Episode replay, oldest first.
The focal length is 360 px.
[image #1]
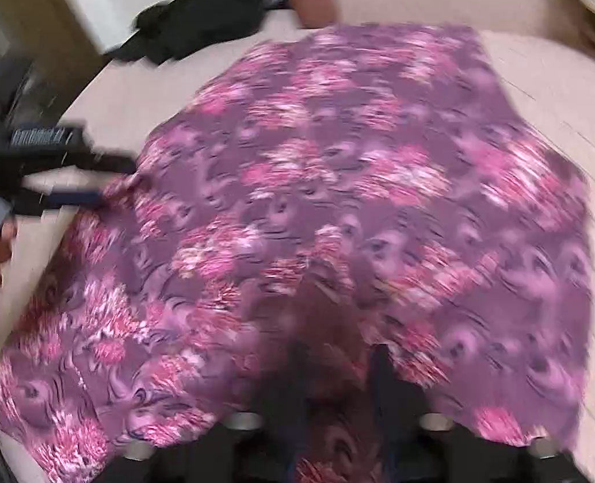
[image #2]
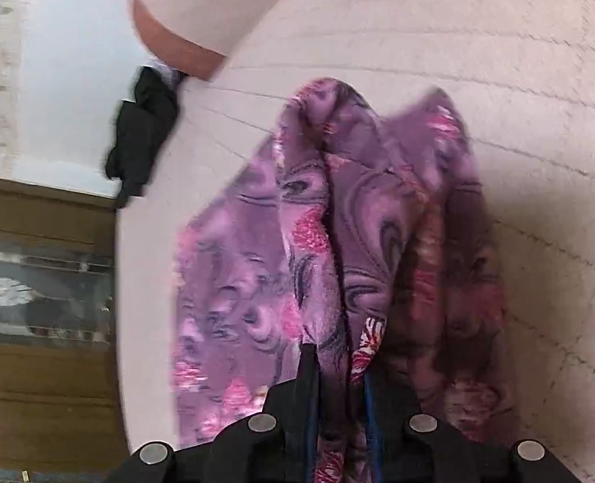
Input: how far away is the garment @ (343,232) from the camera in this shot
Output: The garment @ (343,232) sits 115 mm from the camera.
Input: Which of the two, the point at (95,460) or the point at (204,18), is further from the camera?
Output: Of the point at (95,460) and the point at (204,18), the more remote from the camera is the point at (95,460).
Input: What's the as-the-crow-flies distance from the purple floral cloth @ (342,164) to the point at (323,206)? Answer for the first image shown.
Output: In the real scene, the purple floral cloth @ (342,164) and the point at (323,206) are separated by 44 mm, point to point.
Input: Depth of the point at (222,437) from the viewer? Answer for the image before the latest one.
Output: From where the picture was taken, the point at (222,437) is about 70 mm away.
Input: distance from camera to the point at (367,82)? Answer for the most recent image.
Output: The camera sees the point at (367,82) at a depth of 202 mm.
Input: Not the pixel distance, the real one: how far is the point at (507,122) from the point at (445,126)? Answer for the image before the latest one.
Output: The direct distance between the point at (507,122) and the point at (445,126) works out to 56 mm.
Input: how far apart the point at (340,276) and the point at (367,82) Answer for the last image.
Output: The point at (340,276) and the point at (367,82) sit about 147 mm from each other.
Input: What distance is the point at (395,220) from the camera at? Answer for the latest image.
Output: In camera coordinates, the point at (395,220) has a depth of 114 mm.
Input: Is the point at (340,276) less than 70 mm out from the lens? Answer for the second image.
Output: Nope
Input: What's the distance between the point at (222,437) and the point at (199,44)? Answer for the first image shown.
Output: The point at (199,44) lies at a distance from the point at (222,437) of about 596 mm.
